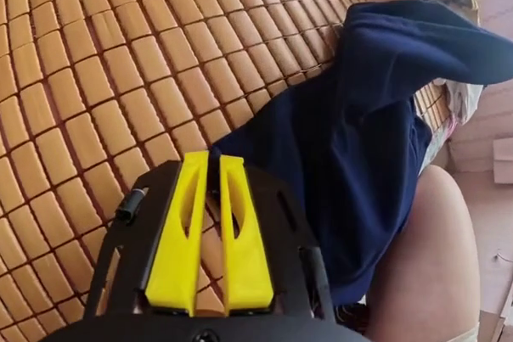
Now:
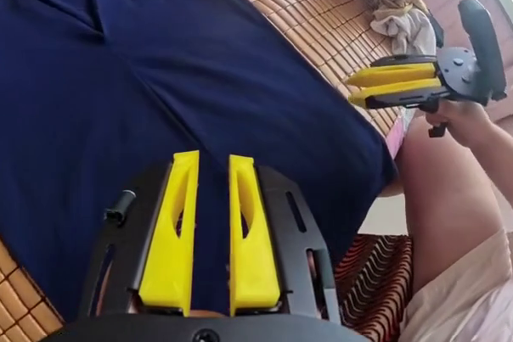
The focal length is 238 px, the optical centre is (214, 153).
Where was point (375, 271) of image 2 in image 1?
out of view
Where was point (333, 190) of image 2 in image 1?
hidden
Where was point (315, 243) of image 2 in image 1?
on the gripper
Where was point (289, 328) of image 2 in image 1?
on the gripper
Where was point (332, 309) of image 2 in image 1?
on the gripper
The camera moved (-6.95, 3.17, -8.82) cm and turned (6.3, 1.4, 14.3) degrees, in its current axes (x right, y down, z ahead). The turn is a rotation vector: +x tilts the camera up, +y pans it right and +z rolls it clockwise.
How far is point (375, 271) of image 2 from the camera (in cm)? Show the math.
Match in image 1: out of view, so can't triangulate
Estimated depth ≈ 26.2 cm
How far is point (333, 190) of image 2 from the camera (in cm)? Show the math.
Match in image 1: hidden, so can't triangulate
Estimated depth ≈ 24.1 cm
